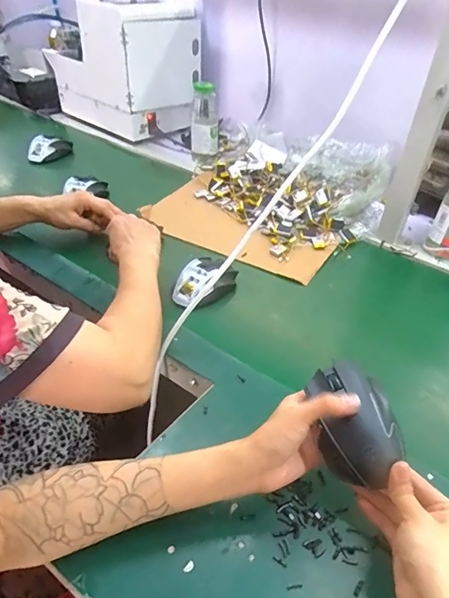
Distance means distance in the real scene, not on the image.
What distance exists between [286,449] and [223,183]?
25.98 inches

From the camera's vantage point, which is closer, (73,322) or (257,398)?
(73,322)

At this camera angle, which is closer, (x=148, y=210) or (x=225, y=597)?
(x=225, y=597)

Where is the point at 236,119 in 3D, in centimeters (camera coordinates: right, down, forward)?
(3.4, -46.9, 117.7)

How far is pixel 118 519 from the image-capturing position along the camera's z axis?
357 mm

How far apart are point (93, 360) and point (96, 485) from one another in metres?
0.12

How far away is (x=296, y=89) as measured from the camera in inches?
43.74

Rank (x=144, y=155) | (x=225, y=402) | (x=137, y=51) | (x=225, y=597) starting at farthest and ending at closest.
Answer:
(x=144, y=155)
(x=137, y=51)
(x=225, y=402)
(x=225, y=597)

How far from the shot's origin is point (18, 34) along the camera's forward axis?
50.68 inches

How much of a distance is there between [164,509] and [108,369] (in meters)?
0.15

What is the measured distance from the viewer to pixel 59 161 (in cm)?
105.5

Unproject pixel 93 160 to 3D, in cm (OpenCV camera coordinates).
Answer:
(-31.0, -32.6, 106.7)

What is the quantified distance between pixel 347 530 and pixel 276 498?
71 millimetres

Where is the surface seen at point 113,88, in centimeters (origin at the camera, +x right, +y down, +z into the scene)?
(-28.6, -54.1, 117.7)

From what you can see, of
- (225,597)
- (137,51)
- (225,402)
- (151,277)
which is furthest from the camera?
(137,51)

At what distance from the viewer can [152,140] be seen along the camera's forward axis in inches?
43.77

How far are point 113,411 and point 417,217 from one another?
0.71 meters

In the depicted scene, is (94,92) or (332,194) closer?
(332,194)

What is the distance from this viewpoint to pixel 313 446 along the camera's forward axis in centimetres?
40.8

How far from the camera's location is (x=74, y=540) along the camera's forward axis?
34.7cm

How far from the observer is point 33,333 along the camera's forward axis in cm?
40.8

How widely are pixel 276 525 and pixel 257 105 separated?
1.02 metres

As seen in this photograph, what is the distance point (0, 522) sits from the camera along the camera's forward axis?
1.127ft
